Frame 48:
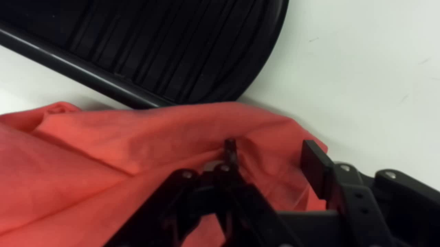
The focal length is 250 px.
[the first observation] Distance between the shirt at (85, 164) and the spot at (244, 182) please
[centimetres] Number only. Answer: 8.5
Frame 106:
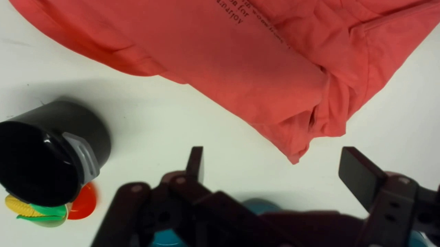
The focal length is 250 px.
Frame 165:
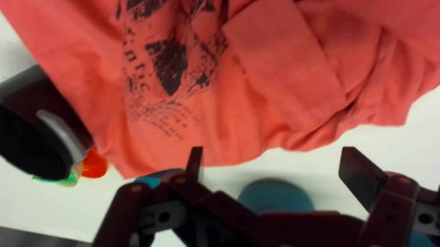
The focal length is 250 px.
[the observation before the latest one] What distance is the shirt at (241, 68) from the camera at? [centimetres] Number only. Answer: 27.2
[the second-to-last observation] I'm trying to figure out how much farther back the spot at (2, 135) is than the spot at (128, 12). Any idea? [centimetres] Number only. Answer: 4.1
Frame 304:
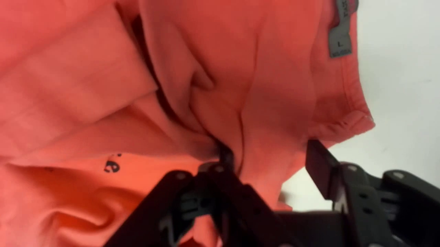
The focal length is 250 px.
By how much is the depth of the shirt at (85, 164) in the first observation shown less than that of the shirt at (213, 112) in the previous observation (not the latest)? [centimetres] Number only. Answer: 11.0
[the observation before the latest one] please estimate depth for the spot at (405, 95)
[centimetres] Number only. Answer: 20.3
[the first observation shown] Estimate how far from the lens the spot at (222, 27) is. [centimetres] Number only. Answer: 19.0
